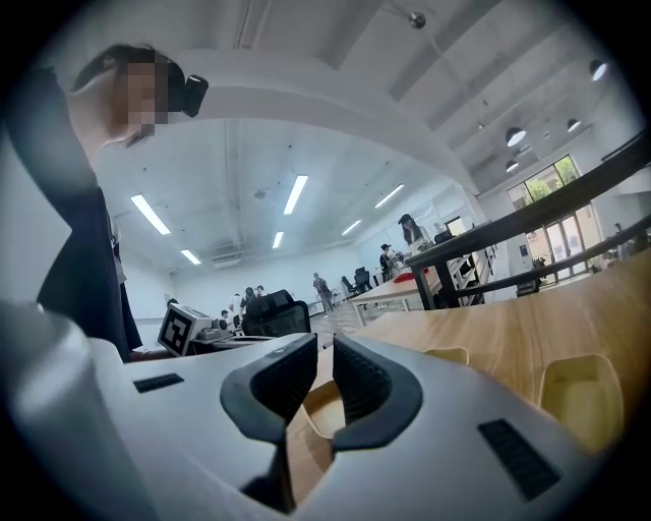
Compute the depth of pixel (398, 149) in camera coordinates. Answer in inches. The depth is 59.1 in.
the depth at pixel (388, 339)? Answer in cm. Approximately 52.5 cm.
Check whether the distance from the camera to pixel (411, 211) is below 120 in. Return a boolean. False
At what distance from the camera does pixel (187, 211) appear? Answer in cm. The camera is 271.3 cm from pixel (187, 211).
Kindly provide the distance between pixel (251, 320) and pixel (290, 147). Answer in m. Best guess: 3.062 m.
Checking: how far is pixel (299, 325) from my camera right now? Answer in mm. Pixel (299, 325) sits about 1110 mm away.
